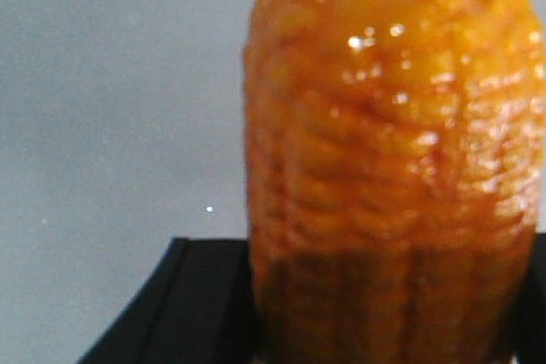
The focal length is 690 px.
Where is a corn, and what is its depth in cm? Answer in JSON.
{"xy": [396, 88], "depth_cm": 8.2}
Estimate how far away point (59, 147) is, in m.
0.147
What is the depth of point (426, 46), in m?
0.083
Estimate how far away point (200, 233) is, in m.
0.153
